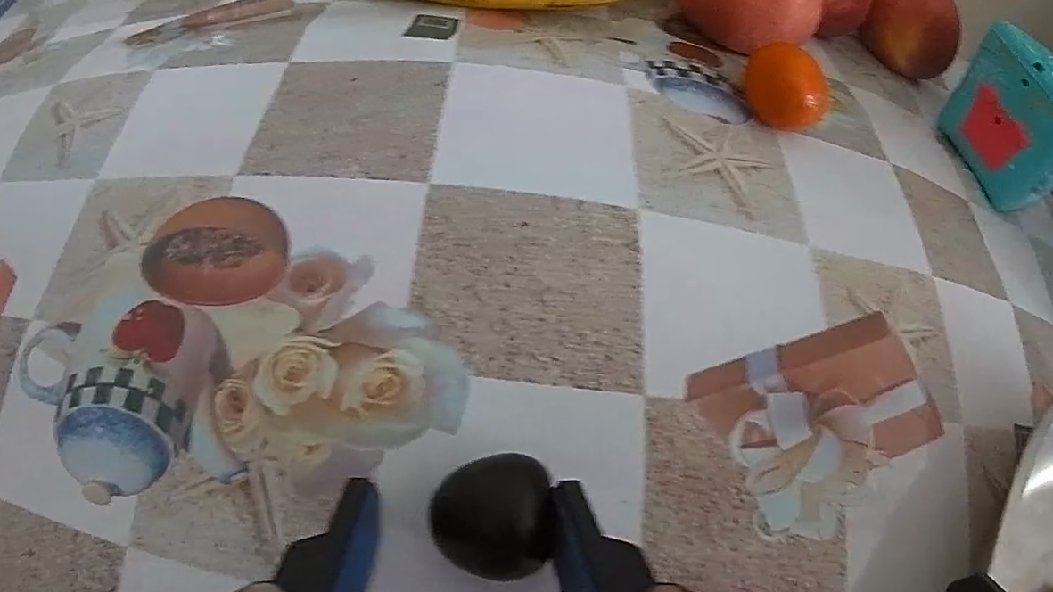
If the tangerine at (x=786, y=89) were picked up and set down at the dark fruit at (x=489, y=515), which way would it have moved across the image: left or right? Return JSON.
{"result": "left"}

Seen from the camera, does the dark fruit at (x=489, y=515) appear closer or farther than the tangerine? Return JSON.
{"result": "closer"}

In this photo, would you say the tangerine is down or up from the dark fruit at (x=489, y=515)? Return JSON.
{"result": "up"}

